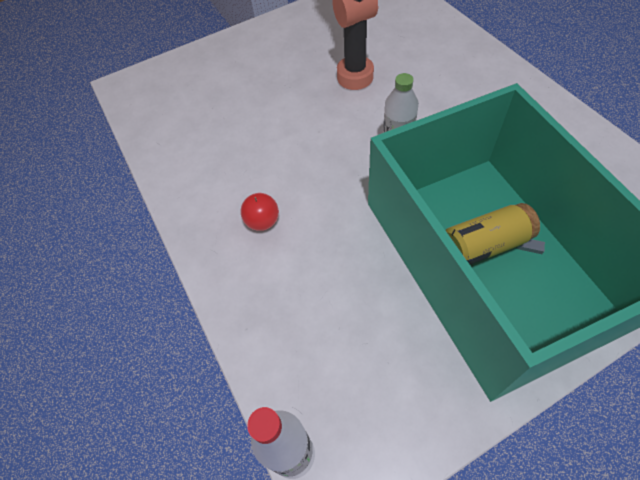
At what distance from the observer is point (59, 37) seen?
227.7 cm

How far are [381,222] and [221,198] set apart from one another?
0.999 ft

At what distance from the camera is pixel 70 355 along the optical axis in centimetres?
138.5

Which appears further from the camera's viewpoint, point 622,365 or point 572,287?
point 622,365

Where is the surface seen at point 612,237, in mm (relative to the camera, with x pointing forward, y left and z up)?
(640, -414, 4)

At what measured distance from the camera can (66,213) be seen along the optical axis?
1.679 m

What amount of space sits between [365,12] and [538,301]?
1.962 feet

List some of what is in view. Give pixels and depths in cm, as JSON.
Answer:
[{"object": "jar", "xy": [495, 232], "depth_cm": 68.4}]

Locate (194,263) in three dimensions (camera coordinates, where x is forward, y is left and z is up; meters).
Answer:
(0.783, 0.217, -0.041)

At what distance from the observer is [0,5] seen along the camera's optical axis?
2.474m

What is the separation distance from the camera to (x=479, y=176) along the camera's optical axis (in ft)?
2.742

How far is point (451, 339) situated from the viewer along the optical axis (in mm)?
682

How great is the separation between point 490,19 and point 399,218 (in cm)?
186.3

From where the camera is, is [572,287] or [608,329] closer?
[608,329]

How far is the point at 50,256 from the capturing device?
158.3 centimetres

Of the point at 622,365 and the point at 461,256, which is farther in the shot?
the point at 622,365

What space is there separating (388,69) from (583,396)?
3.293 ft

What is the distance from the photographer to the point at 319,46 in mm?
1074
